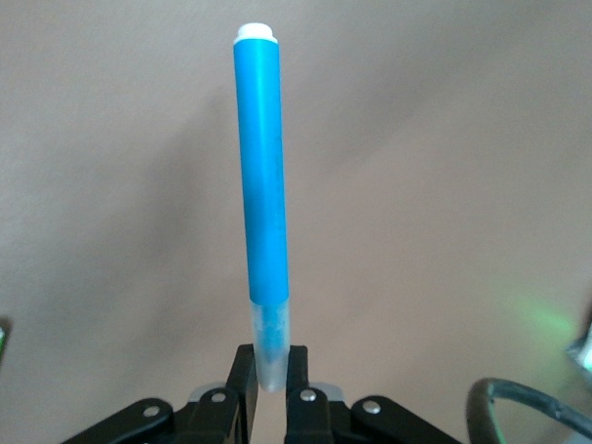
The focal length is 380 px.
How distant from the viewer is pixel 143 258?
28.1 cm

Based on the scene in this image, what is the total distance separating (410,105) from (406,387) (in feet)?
1.001

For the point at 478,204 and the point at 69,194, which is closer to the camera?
the point at 69,194

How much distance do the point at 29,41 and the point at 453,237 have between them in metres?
0.361

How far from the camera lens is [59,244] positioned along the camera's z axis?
26.0cm

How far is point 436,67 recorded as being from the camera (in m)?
0.300

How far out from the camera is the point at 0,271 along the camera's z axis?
25.4 cm

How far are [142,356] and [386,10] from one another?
1.077 ft

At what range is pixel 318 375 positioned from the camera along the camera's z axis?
37.3 centimetres

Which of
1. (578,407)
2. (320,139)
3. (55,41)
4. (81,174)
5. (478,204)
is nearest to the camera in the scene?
(55,41)

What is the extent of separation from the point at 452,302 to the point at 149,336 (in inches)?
11.72

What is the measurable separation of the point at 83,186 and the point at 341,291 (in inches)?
8.85

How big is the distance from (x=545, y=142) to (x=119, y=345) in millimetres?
424

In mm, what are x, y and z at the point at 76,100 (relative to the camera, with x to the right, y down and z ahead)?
(-137, -75, 235)

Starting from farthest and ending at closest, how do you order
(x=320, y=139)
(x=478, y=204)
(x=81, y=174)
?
1. (x=478, y=204)
2. (x=320, y=139)
3. (x=81, y=174)

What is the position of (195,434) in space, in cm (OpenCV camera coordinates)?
(-2.5, 5.3, 9.3)

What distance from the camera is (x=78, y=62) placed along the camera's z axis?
0.228 meters

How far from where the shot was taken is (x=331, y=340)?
36.2cm

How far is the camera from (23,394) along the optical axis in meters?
0.288

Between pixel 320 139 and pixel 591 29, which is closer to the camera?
pixel 320 139

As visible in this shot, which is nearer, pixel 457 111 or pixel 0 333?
pixel 0 333

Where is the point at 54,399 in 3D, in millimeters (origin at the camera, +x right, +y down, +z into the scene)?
(-193, 142, 297)

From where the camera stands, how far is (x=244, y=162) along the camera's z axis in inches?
4.89
